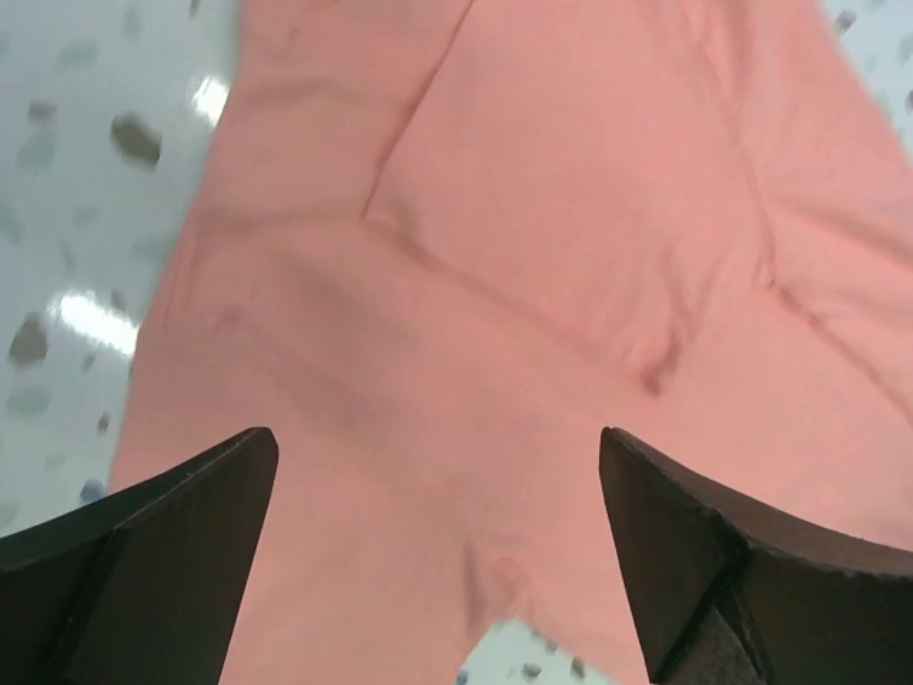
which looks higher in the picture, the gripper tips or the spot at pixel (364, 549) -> The gripper tips are higher in the picture.
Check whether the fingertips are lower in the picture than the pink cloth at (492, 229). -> Yes.
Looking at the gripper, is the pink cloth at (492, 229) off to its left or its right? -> It's right for the pink cloth at (492, 229).
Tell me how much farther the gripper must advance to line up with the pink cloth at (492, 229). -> Around 128 millimeters forward.
